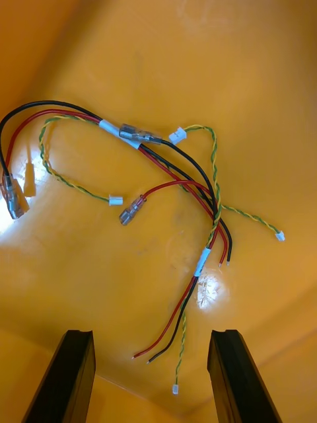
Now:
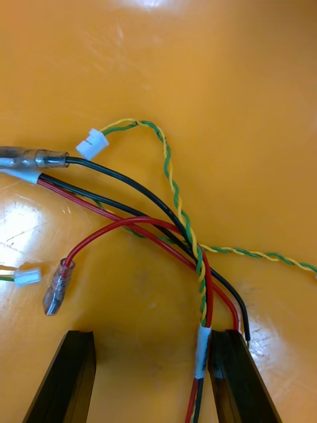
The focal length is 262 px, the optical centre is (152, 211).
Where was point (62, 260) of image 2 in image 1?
[140, 195]
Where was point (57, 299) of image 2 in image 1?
[130, 216]
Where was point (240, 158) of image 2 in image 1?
[254, 159]
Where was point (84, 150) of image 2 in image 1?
[173, 138]
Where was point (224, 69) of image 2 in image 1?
[260, 107]
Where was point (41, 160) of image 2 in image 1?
[147, 138]
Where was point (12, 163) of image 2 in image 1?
[130, 136]
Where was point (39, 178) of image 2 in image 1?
[140, 146]
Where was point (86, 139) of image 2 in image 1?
[175, 132]
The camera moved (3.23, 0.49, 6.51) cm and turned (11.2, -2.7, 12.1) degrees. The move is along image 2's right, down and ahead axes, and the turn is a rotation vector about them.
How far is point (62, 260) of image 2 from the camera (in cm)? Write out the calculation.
Same point in image 1: (140, 195)
Lens distortion: small
Corrected for the turn = (140, 195) rotated by (-11.2, 2.7, -12.1) degrees = (155, 248)
Shift in x = 155 - 62 = 93 px
Pixels from centre = 155 - 152 = 3 px
Depth = (focal length × move right - pixels from centre × move ahead) / shift = (262 × 3.23 - 3 × 6.51) / 93 = (846.26 - 19.53) / 93 = 826.73 / 93 = 8.9 cm
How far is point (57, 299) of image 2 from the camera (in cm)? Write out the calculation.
Same point in image 1: (130, 216)
Lens distortion: small
Corrected for the turn = (130, 216) rotated by (-11.2, 2.7, -12.1) degrees = (149, 271)
Shift in x = 149 - 57 = 92 px
Pixels from centre = 149 - 152 = -3 px
Depth = (focal length × move right - pixels from centre × move ahead) / shift = (262 × 3.23 - (-3) × 6.51) / 92 = (846.26 - (-19.53)) / 92 = 865.79 / 92 = 9.4 cm
